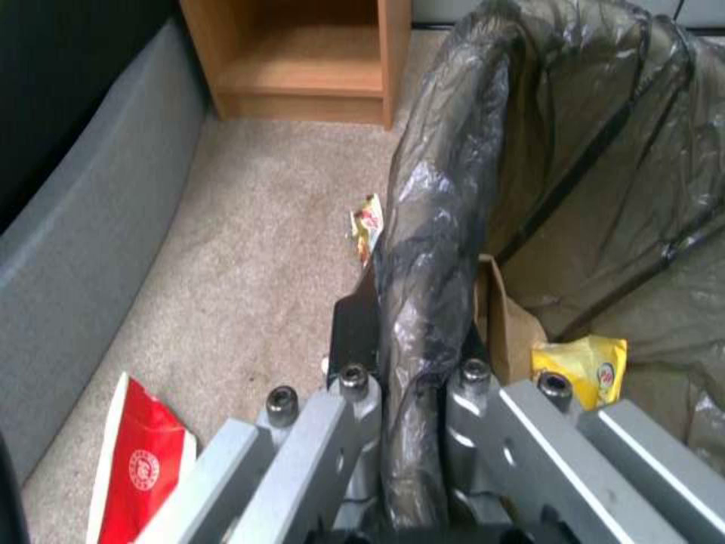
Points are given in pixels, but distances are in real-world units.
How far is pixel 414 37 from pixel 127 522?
907 millimetres

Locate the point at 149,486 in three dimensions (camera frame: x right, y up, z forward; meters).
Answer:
(-0.263, -0.191, 0.455)

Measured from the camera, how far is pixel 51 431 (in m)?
0.508

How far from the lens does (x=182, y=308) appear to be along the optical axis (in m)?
0.610

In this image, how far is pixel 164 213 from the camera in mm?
676

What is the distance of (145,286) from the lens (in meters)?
0.636

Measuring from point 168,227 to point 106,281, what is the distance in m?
0.146

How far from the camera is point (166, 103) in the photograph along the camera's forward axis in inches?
26.42

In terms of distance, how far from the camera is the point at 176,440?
495 millimetres

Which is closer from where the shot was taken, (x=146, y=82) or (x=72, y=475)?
(x=72, y=475)

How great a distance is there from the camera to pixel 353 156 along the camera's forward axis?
0.739m

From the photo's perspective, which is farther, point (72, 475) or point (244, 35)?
point (244, 35)

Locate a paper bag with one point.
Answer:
[508, 324]

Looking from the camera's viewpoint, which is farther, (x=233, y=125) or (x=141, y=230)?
(x=233, y=125)

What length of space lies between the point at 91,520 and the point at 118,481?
0.036m

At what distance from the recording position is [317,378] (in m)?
0.530

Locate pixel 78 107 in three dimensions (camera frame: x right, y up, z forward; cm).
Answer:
(-41.3, 18.8, 53.4)

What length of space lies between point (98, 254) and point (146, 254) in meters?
0.096
